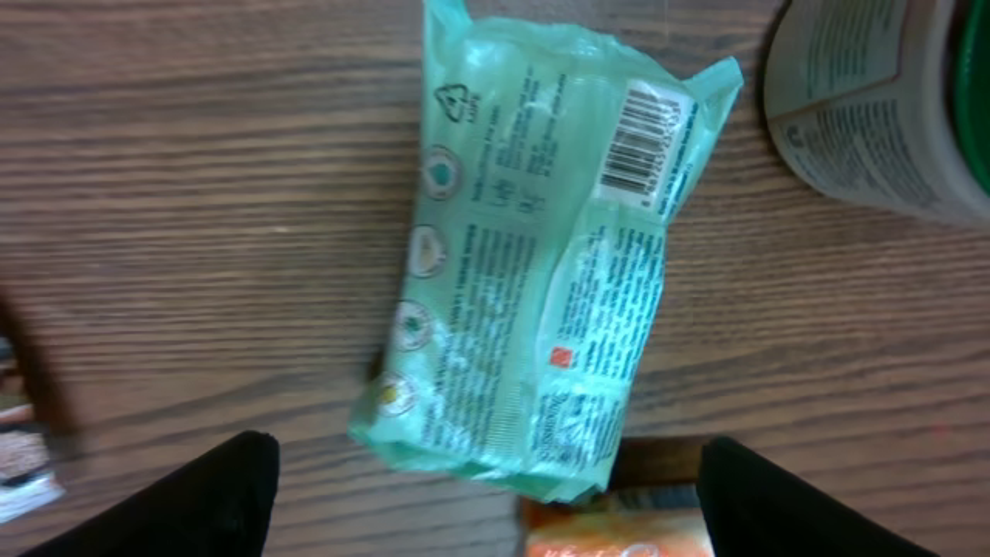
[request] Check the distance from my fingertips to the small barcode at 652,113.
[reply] about 3.5 inches
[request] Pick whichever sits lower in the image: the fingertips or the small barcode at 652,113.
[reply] the fingertips
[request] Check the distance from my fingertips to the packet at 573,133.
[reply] about 3.0 inches
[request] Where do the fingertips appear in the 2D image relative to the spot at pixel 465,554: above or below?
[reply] above
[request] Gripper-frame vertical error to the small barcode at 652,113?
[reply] up by 2.2 inches
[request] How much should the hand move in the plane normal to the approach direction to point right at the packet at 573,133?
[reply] right by 0.8 inches and up by 2.1 inches
